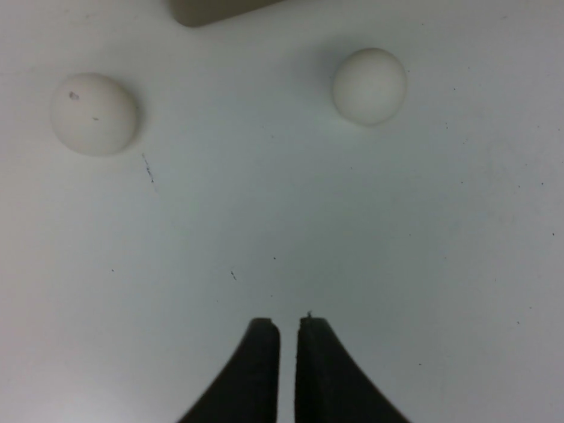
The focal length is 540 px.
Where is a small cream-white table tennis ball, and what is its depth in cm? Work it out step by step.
Position in the image: (92, 104)
Edges: (51, 114), (137, 114)
Span in the image = 137 - 51 = 86 px
Actual span ≈ 4.0 cm
Distance = focal length × actual span / span in the image = 540 × 4.0 / 86 = 25.1 cm
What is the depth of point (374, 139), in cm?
31.8
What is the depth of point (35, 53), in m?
0.294
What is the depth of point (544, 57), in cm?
35.3
